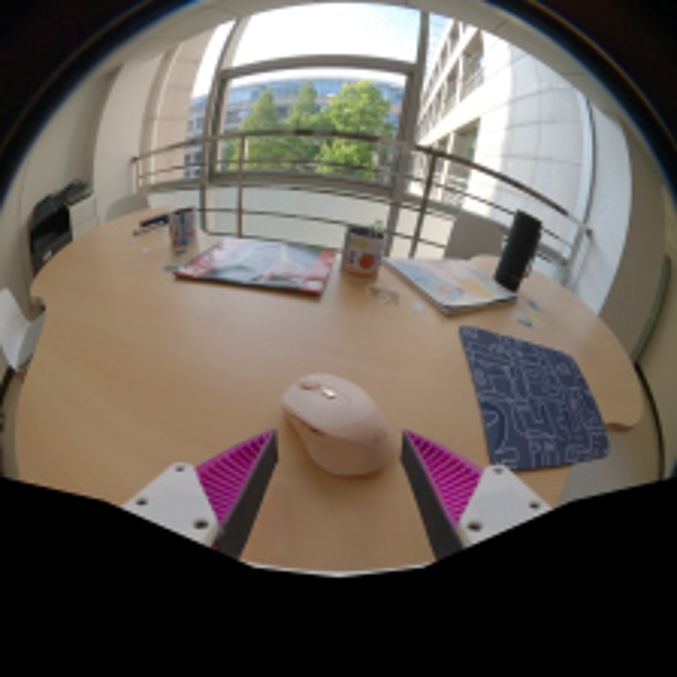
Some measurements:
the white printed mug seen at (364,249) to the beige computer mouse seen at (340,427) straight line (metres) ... 0.325
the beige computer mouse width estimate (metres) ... 0.061
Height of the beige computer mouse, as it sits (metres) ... 0.039
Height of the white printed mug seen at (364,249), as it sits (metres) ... 0.085
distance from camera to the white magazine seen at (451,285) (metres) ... 0.493
